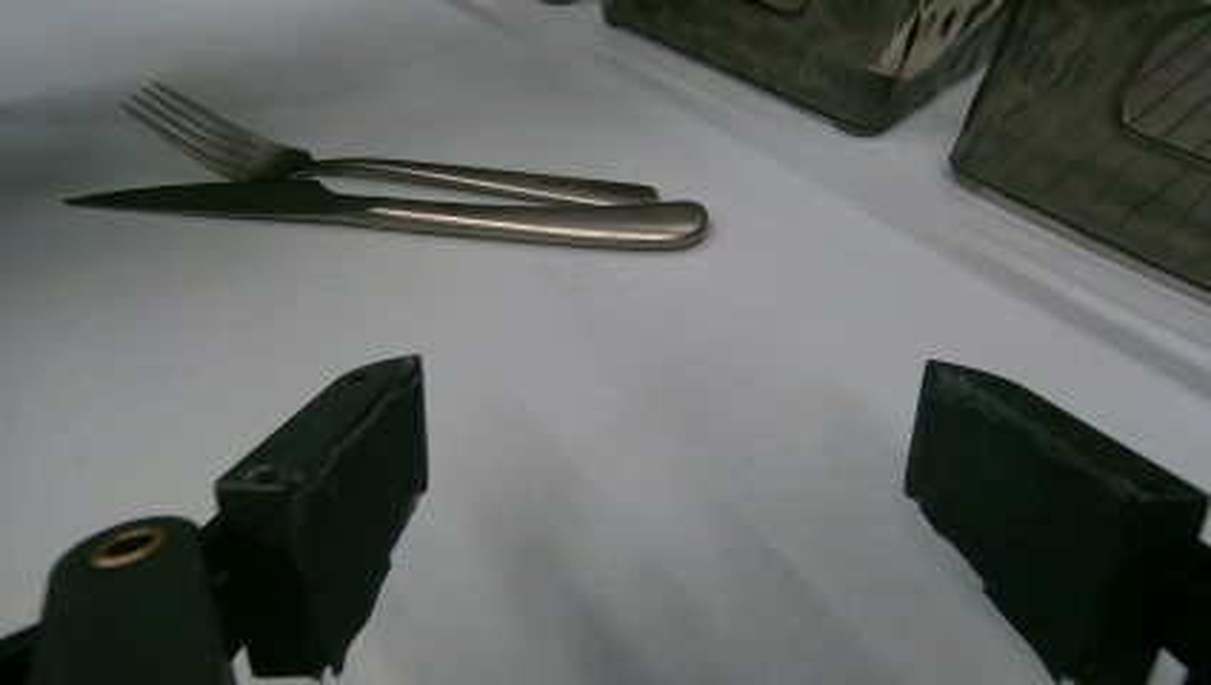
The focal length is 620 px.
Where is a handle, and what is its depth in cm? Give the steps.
Location: (658, 224)
Edge pixels: (341, 220), (703, 227)
Apparent span = √((703 − 341)² + (227 − 220)²) = 362 px
Real span ≈ 11.8 cm
Distance from the camera = focal length × real span ÷ apparent span = 620 × 11.8 ÷ 362 = 20.2 cm
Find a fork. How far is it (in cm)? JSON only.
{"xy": [224, 146], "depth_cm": 24.2}
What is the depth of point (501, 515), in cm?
13.5
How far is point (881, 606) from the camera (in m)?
0.116
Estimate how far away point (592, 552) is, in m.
0.128
